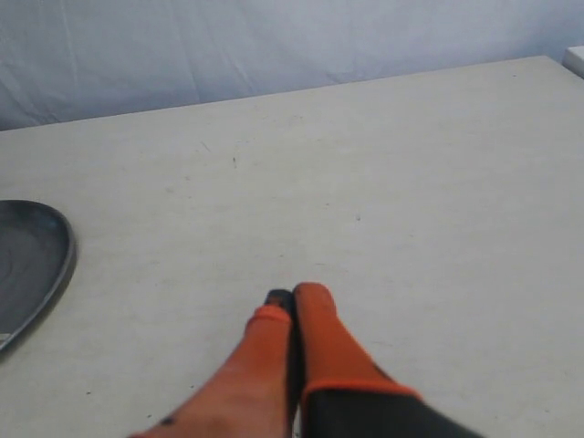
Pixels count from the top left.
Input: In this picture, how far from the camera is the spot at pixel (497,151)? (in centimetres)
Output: 46.7cm.
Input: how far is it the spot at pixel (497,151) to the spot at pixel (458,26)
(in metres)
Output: 0.266m.
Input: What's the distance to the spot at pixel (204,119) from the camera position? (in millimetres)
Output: 626mm.
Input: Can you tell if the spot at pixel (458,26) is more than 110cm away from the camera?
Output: No.
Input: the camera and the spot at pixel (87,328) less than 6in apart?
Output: No.
